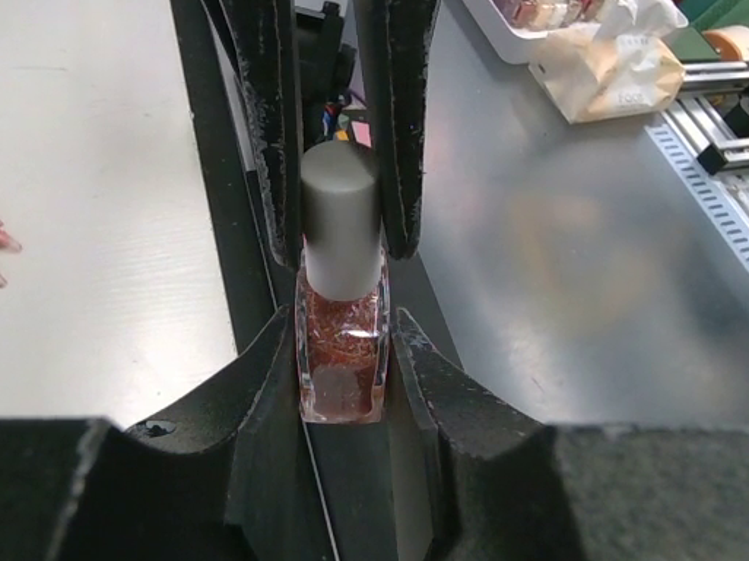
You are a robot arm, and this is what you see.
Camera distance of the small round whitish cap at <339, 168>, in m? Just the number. 0.107
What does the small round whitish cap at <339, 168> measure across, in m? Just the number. 0.015
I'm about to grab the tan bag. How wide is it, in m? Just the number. 0.084
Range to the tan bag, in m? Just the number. 0.618
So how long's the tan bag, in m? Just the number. 0.154
